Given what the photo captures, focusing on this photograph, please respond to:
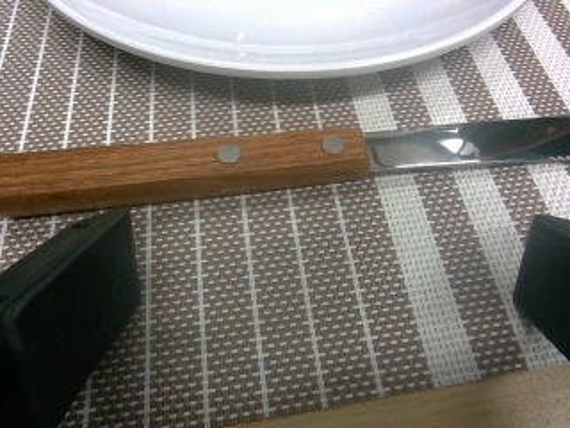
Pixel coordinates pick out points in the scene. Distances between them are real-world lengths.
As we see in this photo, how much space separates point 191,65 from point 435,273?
85 mm

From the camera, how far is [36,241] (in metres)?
0.101

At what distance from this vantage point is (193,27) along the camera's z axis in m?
0.128

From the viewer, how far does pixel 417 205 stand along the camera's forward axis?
0.105 meters

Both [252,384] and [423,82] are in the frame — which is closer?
[252,384]

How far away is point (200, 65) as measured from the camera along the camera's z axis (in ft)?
0.343

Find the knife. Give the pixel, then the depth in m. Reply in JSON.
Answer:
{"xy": [287, 161], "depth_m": 0.100}

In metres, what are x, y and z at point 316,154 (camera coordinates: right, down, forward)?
(0.008, -0.015, 0.100)

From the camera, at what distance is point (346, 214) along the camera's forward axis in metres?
0.104

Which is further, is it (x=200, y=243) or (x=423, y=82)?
(x=423, y=82)

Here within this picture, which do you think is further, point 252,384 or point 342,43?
point 342,43

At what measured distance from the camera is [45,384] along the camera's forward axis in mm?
59

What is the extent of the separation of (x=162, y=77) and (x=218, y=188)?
51 millimetres

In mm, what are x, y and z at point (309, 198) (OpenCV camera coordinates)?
(7, -4, 106)

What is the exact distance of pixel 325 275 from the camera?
97 mm

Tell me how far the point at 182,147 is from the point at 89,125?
0.128ft

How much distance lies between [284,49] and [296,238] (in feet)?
0.192

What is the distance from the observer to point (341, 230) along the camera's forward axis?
10.2 centimetres
